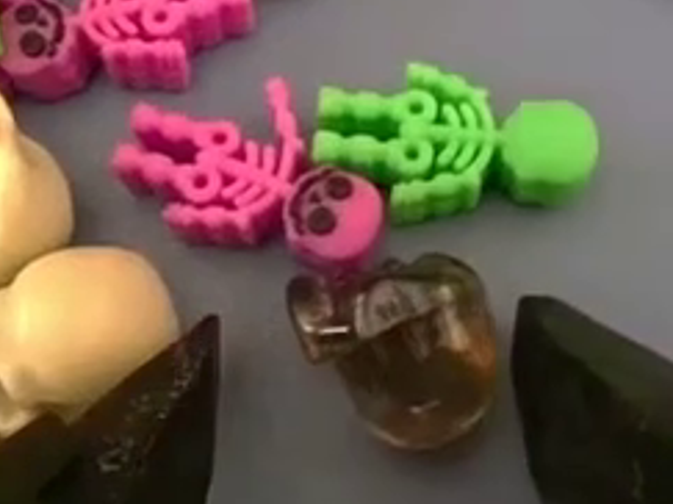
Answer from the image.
If a laser dot intended for the cream skull seen at (51,339) fell on the dark brown skull seen at (394,347), would the dot be off to the left or right of where it should be?
Right.

With col = int(2 * x / width), which index would the cream skull seen at (51,339) get, column 1 or column 0?
Column 0.

